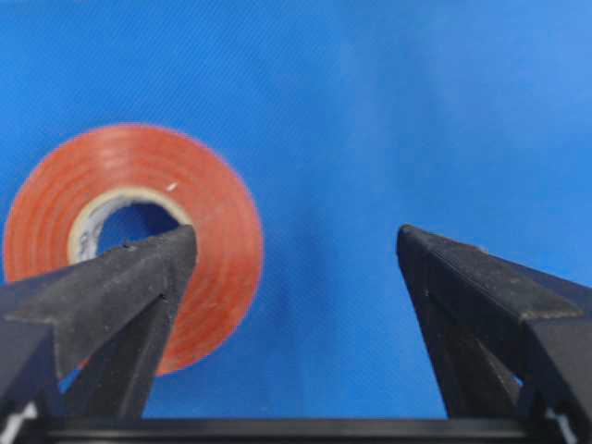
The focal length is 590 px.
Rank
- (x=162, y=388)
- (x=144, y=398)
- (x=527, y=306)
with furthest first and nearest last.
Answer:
(x=162, y=388)
(x=144, y=398)
(x=527, y=306)

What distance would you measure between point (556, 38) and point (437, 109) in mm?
51

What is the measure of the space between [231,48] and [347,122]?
0.047m

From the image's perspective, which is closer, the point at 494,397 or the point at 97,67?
the point at 494,397

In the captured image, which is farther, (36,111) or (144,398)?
(36,111)

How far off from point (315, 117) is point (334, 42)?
2.7 cm

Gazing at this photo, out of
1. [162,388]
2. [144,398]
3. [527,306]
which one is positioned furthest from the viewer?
[162,388]

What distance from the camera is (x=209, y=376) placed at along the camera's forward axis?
0.627ft

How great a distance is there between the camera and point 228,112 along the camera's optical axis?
0.198 meters

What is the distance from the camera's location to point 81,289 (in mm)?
107

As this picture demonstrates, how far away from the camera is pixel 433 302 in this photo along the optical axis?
141mm

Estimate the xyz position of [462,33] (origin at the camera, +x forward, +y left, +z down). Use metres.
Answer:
(0.206, -0.062, -0.065)

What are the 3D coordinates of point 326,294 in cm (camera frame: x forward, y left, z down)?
(19.5, -1.3, 2.5)

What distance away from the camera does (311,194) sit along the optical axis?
0.197m

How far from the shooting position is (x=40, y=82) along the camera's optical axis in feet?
0.639

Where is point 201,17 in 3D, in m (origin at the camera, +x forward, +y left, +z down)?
(0.200, 0.029, -0.069)

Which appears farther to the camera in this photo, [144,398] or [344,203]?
[344,203]

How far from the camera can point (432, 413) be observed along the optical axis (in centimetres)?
19.4

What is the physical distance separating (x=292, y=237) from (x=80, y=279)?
93 millimetres

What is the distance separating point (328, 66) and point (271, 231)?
60 millimetres

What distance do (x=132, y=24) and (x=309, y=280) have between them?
0.105 m

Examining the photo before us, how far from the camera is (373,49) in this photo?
8.03 inches

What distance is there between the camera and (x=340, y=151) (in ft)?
0.654
